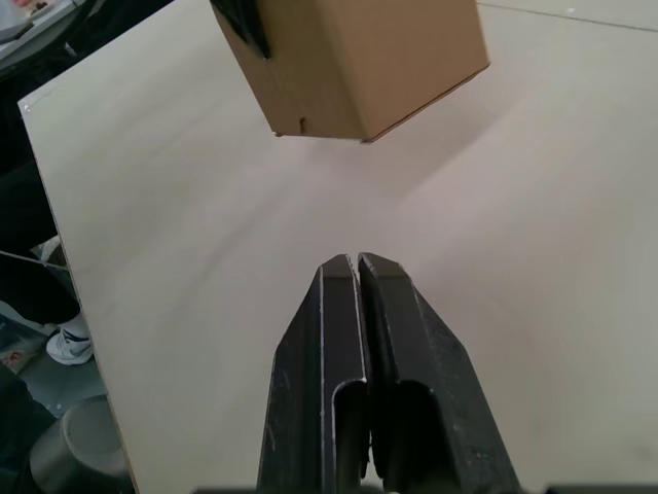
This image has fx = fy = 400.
Report the depth value at the box at x=361, y=62.
A. 14cm
B. 21cm
-> A
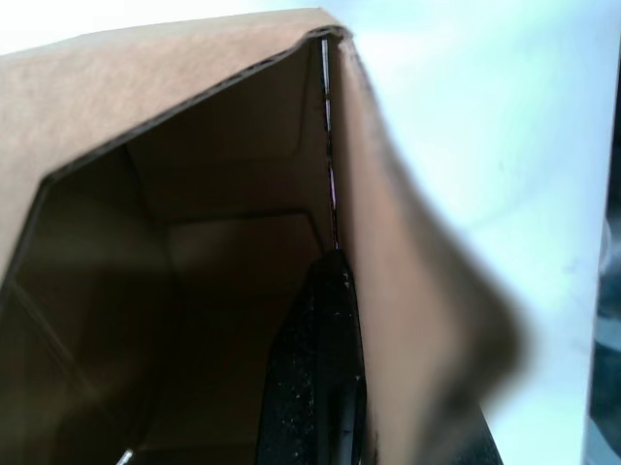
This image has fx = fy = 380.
Report the depth value at point x=596, y=257.
A. 38cm
B. 14cm
C. 23cm
D. 63cm
-> C
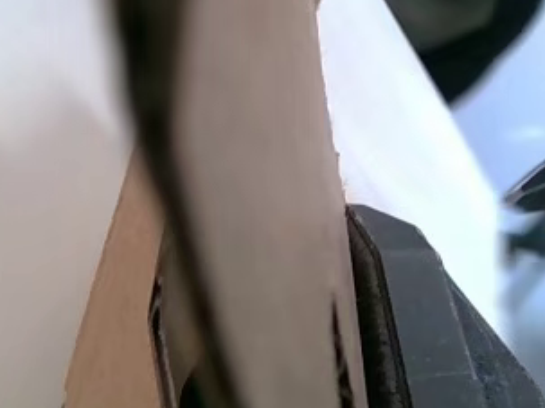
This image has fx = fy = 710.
Report the depth value at point x=491, y=372.
A. 25cm
B. 10cm
C. 7cm
D. 16cm
-> C
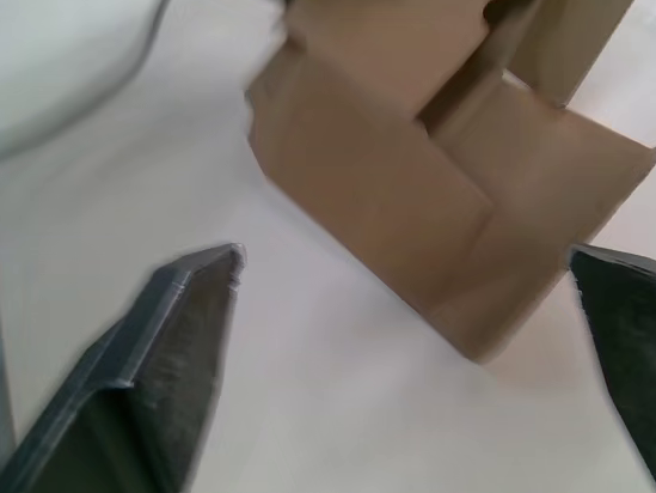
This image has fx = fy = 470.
Report the depth value at point x=128, y=335.
A. 7cm
B. 11cm
-> A
